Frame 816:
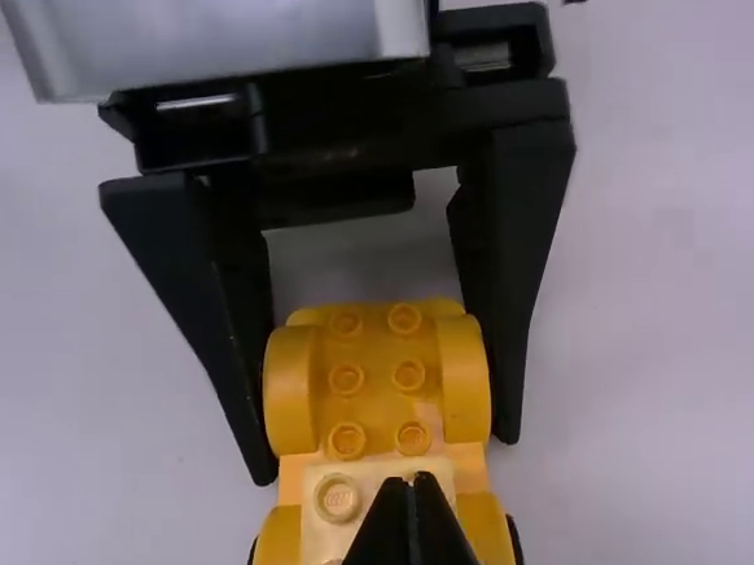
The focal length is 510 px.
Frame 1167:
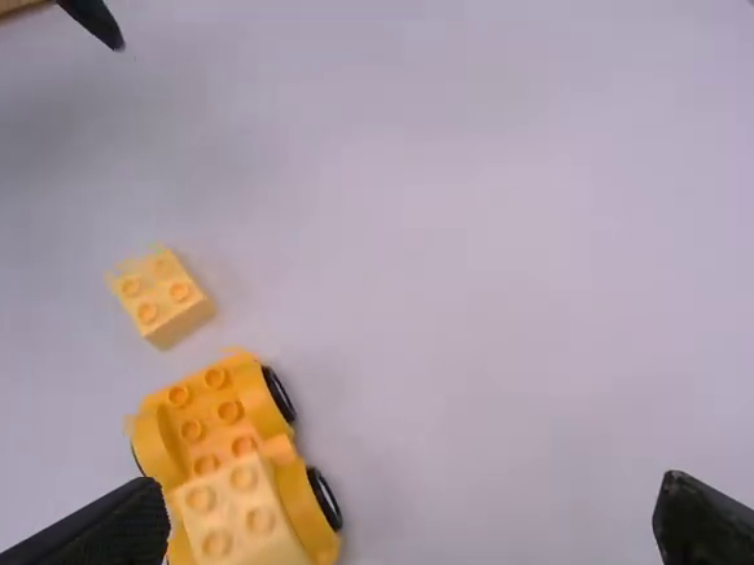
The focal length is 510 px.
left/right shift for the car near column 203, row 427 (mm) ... 82 to the left
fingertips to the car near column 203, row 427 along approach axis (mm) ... 92
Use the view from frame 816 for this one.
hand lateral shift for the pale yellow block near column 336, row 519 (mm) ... 15 to the left
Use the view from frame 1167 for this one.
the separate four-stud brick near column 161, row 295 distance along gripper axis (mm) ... 140
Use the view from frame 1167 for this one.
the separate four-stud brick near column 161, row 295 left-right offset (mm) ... 112 to the left
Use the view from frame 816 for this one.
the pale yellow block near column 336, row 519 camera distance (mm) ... 104
